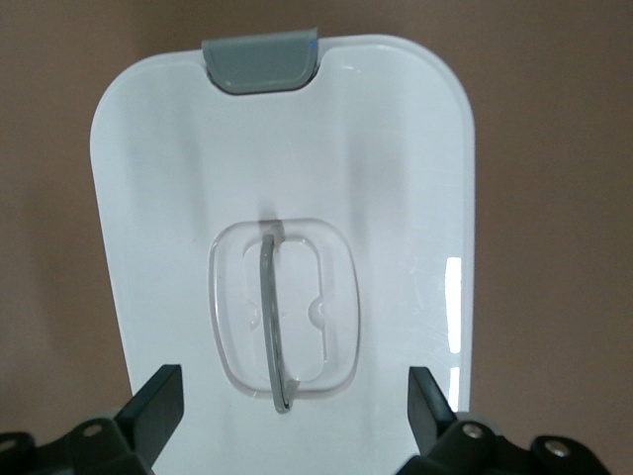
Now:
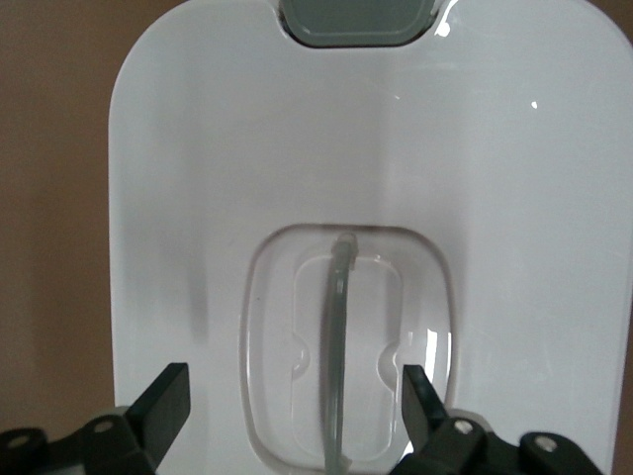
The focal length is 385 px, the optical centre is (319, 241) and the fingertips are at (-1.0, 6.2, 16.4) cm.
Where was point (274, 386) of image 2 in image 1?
[239, 336]
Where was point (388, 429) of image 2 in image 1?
[320, 358]
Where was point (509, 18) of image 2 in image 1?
[369, 67]
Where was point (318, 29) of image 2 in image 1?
[236, 81]
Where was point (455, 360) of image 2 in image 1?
[360, 306]
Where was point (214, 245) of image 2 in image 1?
[182, 243]
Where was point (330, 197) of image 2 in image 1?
[261, 201]
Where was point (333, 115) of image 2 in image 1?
[255, 143]
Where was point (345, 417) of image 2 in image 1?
[288, 352]
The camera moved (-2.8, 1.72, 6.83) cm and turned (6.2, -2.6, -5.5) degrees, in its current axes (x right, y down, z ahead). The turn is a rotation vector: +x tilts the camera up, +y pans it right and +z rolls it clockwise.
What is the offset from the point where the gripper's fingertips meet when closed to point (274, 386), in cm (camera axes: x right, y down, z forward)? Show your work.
Match in image 1: (239, 336)
Lens distortion: small
Corrected for the turn = (239, 336) rotated by (-6.2, 2.6, 5.5) degrees = (244, 373)
Parallax in x = 244 - 274 = -30 px
Pixels from centre = 244 - 319 = -75 px
Depth = (focal length · move right - pixels from centre · move ahead) / parallax = (385 · (-2.8) - (-75) · 6.83) / (-30) = (-1078 - (-512.25)) / (-30) = -565.75 / (-30) = 18.9 cm
Right of the camera = (x - centre x) · depth / focal length = (274 - 319) · 18.9 / 385 = -2.2 cm
Down from the camera = (y - centre y) · depth / focal length = (386 - 241) · 18.9 / 385 = 7.1 cm
Offset = (right, down, depth) - fingertips = (-2.2, 7.1, 18.9) - (-1.0, 6.2, 16.4) = (-1.2, 0.9, 2.5) cm
Is that point where the fingertips would close? no
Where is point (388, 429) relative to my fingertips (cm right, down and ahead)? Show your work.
Match in image 1: (320, 358)
Lens distortion: small
Corrected for the turn = (320, 358) rotated by (-6.2, 2.6, 5.5) degrees = (324, 406)
Parallax in x = 324 - 388 = -64 px
Pixels from centre = 324 - 319 = 5 px
Depth = (focal length · move right - pixels from centre · move ahead) / parallax = (385 · (-2.8) - 5 · 6.83) / (-64) = (-1078 - 34.15) / (-64) = -1112.15 / (-64) = 17.4 cm
Right of the camera = (x - centre x) · depth / focal length = (388 - 319) · 17.4 / 385 = 3.1 cm
Down from the camera = (y - centre y) · depth / focal length = (429 - 241) · 17.4 / 385 = 8.5 cm
Offset = (right, down, depth) - fingertips = (3.1, 8.5, 17.4) - (-1.0, 6.2, 16.4) = (4.1, 2.3, 1.0) cm
Is that point where the fingertips would close? no
